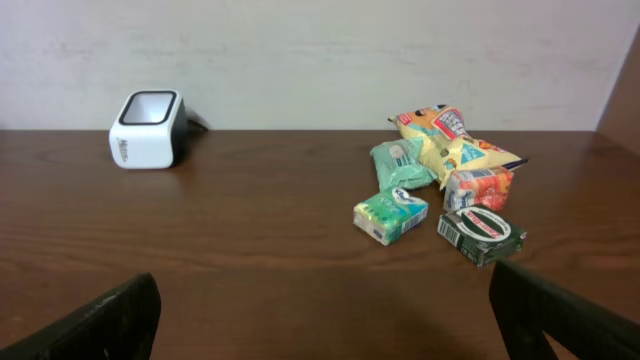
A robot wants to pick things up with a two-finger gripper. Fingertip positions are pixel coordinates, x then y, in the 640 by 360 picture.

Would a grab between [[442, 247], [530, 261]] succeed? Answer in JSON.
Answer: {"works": false, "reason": "slips"}

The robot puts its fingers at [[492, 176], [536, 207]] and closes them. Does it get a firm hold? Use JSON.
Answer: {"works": false, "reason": "slips"}

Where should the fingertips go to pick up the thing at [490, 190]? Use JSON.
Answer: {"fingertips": [[439, 193], [514, 204]]}

